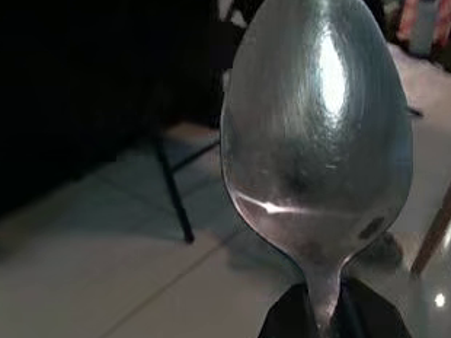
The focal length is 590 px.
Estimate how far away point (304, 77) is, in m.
0.12
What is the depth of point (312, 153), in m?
0.11
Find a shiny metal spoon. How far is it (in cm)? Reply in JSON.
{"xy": [316, 130], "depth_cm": 11.2}
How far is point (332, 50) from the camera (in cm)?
11.7
